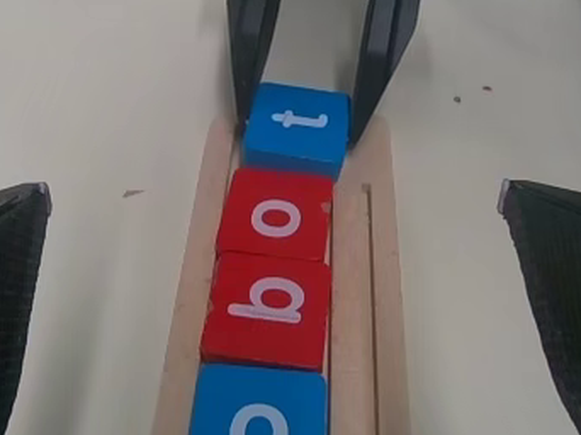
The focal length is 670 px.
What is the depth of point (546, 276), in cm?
9.2
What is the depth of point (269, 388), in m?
0.158
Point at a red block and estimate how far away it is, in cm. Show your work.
Location: (269, 301)
Edges: (212, 306), (326, 318)
Span in pixels = sqrt((326 - 212)^2 + (318 - 306)^2) = 115 px
Actual span ≈ 2.9 cm
Depth = focal length * actual span / span in pixels = 670 * 2.9 / 115 = 16.9 cm
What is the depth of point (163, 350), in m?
0.179
